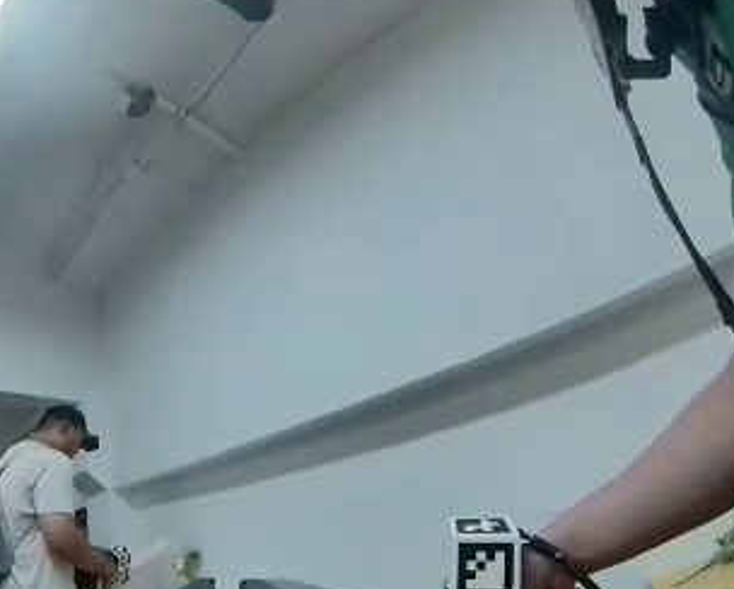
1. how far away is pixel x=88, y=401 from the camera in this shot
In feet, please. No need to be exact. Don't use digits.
seven feet
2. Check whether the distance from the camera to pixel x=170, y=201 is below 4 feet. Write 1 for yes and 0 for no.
0
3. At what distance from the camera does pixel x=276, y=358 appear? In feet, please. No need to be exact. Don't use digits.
five feet
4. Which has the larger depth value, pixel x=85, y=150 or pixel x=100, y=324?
pixel x=100, y=324
